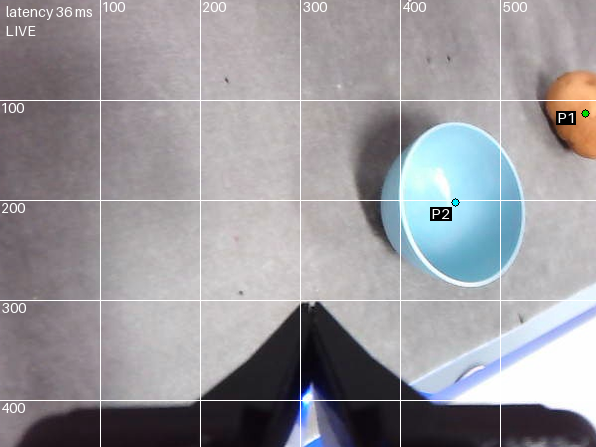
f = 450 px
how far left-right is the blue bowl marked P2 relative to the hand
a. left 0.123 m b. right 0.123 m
b. right 0.123 m
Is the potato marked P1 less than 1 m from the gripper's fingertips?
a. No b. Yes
b. Yes
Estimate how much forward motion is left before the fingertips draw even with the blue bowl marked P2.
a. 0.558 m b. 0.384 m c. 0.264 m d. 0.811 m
c. 0.264 m
